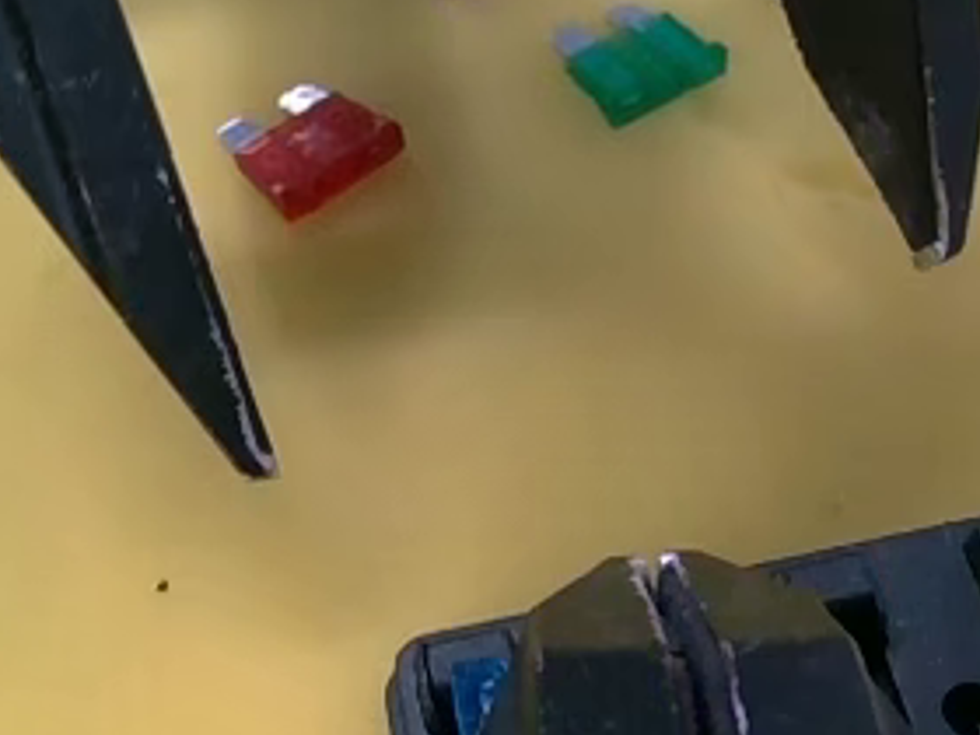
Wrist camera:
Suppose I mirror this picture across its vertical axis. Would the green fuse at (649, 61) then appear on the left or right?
Left
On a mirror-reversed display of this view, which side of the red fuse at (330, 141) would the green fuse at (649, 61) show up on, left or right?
Left
